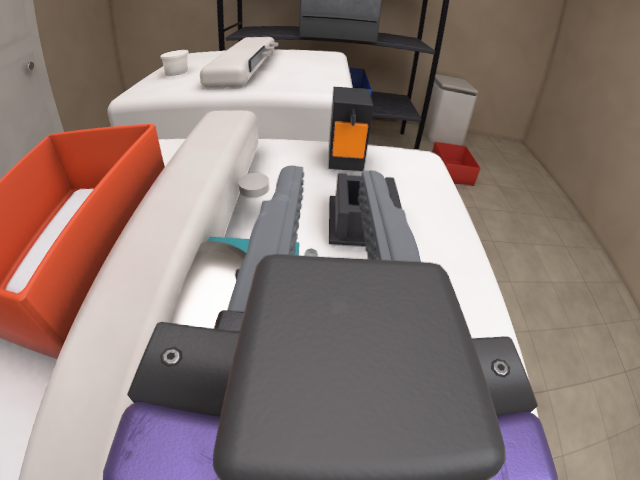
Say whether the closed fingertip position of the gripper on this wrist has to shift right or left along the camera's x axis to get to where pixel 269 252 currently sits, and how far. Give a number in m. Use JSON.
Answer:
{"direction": "left", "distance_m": 0.022}

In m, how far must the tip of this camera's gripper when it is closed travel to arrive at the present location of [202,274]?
0.17

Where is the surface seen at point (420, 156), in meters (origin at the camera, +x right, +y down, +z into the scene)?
(0.192, -0.160, 0.595)

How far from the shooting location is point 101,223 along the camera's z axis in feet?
0.96

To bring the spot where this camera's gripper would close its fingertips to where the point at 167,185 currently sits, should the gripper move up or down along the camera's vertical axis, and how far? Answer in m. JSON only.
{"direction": "up", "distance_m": 0.035}

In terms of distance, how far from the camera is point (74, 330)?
0.691 feet

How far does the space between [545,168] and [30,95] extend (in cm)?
427.3

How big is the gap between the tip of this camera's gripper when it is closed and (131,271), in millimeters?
206

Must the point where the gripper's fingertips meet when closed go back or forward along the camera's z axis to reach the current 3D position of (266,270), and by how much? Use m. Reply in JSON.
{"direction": "back", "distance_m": 0.118}

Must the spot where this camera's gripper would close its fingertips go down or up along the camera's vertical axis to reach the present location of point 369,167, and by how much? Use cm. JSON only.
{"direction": "up", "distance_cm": 9.5}

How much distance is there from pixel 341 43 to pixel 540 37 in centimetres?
191.1

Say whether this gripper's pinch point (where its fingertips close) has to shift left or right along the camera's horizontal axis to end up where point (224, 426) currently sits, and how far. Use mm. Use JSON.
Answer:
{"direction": "left", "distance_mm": 16}

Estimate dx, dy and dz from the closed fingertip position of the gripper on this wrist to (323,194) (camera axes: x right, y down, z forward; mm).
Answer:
(-1, -39, 320)

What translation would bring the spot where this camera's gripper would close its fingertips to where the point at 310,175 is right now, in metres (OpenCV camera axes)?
(-0.021, -0.075, 0.356)

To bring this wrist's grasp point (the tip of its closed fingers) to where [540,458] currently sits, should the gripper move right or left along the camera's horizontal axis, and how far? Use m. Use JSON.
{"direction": "right", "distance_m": 0.033}

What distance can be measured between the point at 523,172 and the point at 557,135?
54.1cm

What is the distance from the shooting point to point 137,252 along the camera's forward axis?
276 mm

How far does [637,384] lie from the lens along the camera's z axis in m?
1.06

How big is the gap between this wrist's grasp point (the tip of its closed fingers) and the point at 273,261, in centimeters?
12.2

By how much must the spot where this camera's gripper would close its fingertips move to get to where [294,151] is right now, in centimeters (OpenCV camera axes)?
(-5.2, -13.0, 41.1)
